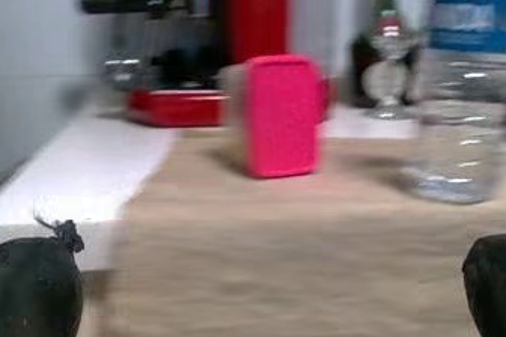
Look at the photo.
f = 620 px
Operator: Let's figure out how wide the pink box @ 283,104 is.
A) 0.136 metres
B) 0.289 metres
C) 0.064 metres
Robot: C)
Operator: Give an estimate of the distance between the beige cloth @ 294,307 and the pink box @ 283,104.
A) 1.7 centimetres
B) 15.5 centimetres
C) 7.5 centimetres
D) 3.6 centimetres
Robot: B)
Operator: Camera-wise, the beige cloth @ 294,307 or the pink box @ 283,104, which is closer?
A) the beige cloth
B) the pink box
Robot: A)
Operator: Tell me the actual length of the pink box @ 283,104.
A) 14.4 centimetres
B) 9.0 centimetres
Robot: B)
